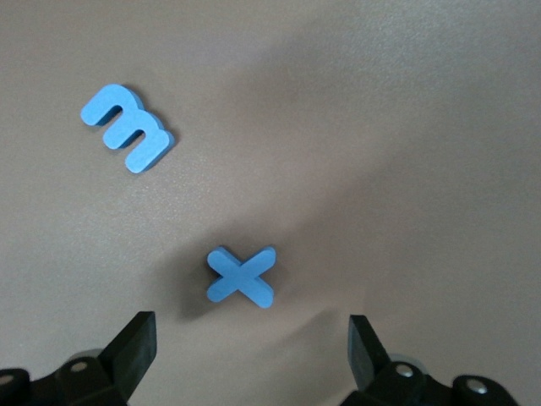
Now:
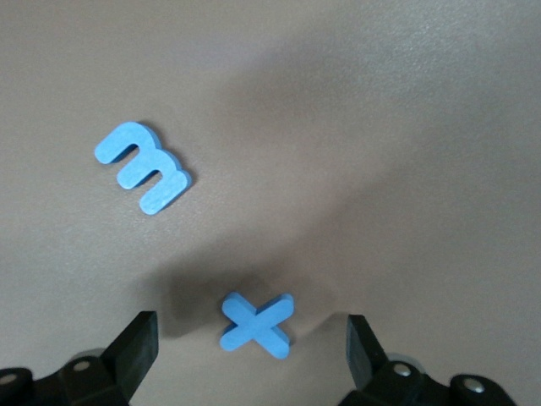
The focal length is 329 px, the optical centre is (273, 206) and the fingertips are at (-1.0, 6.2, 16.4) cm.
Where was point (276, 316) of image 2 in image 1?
[258, 266]
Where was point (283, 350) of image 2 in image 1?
[267, 300]
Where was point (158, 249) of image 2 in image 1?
[146, 207]
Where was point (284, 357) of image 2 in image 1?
[268, 306]
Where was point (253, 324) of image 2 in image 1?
[237, 275]
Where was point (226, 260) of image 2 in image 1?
[211, 216]
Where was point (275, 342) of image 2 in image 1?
[259, 292]
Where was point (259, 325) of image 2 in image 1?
[244, 275]
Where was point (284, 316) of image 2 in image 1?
[266, 266]
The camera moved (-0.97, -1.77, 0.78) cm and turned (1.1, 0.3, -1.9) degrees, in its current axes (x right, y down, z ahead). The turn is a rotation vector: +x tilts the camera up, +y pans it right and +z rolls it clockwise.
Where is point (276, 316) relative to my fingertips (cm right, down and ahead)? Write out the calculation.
Match in image 1: (258, 266)
Lens distortion: small
With the camera's turn undone = (258, 266) rotated by (-1.1, -0.3, 1.9) degrees = (254, 272)
Disparity in y = 272 - 316 = -44 px
Pixels from centre = 272 - 206 = 66 px
Depth = (focal length · move down - pixels from centre · move ahead) / disparity = (329 · (-1.77) - 66 · 0.78) / (-44) = (-582.33 - 51.48) / (-44) = -633.81 / (-44) = 14.4 cm
Right of the camera = (x - centre x) · depth / focal length = (276 - 273) · 14.4 / 329 = 0.1 cm
Down from the camera = (y - centre y) · depth / focal length = (316 - 206) · 14.4 / 329 = 4.8 cm
Offset = (right, down, depth) - fingertips = (0.1, 4.8, 14.4) - (-1.0, 6.2, 16.4) = (1.1, -1.4, -2.0) cm
If I closed now, would that point be between the fingertips? maybe
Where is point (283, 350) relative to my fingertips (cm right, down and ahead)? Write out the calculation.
Match in image 1: (267, 300)
Lens distortion: small
With the camera's turn undone = (267, 300) rotated by (-1.1, -0.3, 1.9) degrees = (262, 307)
Disparity in y = 307 - 350 = -43 px
Pixels from centre = 307 - 206 = 101 px
Depth = (focal length · move down - pixels from centre · move ahead) / disparity = (329 · (-1.77) - 101 · 0.78) / (-43) = (-582.33 - 78.78) / (-43) = -661.11 / (-43) = 15.4 cm
Right of the camera = (x - centre x) · depth / focal length = (283 - 273) · 15.4 / 329 = 0.5 cm
Down from the camera = (y - centre y) · depth / focal length = (350 - 206) · 15.4 / 329 = 6.7 cm
Offset = (right, down, depth) - fingertips = (0.5, 6.7, 15.4) - (-1.0, 6.2, 16.4) = (1.5, 0.5, -1.0) cm
If I closed now, would that point be between the fingertips? yes
